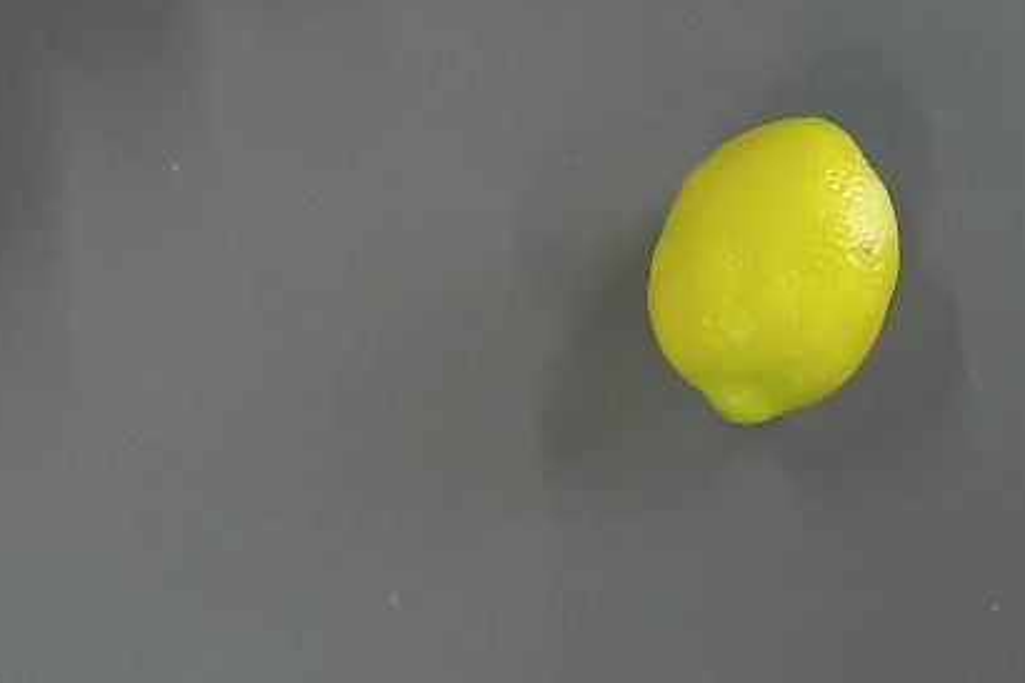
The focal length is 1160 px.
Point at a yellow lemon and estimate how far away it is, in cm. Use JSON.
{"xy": [773, 271], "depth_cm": 31.0}
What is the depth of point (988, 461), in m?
0.361
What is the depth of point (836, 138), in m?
0.333
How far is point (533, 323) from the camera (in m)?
0.365
